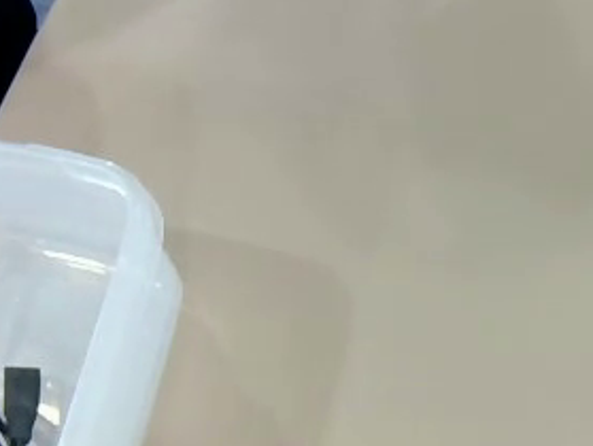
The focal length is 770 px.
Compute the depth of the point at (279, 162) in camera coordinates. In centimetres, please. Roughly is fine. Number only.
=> 51
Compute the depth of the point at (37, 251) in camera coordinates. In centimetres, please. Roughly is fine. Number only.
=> 51
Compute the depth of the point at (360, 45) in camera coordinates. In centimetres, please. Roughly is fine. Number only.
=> 53
